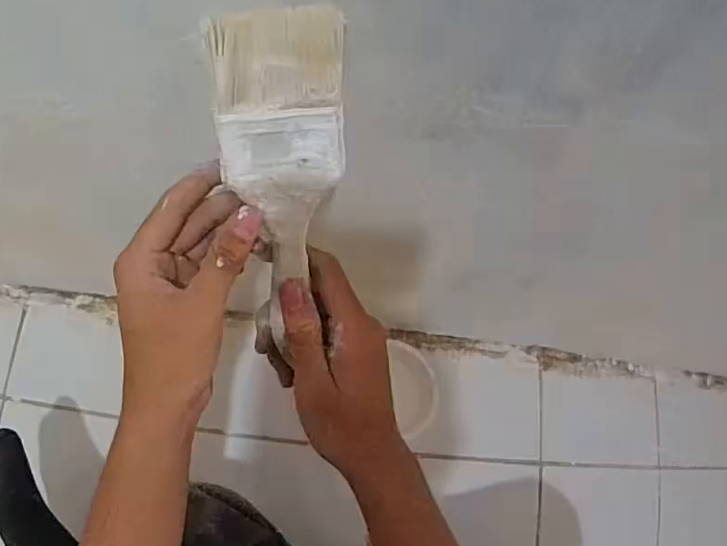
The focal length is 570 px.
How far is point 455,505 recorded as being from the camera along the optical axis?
0.559 metres

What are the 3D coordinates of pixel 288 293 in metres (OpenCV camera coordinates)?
(-0.043, 0.012, 0.318)

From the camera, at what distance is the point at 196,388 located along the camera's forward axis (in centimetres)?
29.4

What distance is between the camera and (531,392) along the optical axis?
0.639 metres

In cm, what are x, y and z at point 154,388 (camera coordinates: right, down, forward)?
(-11.0, 6.1, 28.2)

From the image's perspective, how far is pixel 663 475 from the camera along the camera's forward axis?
65.4 centimetres

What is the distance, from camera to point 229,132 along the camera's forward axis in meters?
0.267

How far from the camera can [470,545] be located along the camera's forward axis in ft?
1.810

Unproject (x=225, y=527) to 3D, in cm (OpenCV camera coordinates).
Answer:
(-9.9, 19.5, 39.4)

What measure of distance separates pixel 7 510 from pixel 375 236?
1.193ft

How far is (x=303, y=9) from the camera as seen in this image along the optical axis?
0.815ft

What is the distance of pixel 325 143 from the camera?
11.00 inches

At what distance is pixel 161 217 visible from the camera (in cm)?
28.6

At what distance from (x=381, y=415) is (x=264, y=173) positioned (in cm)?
15.3
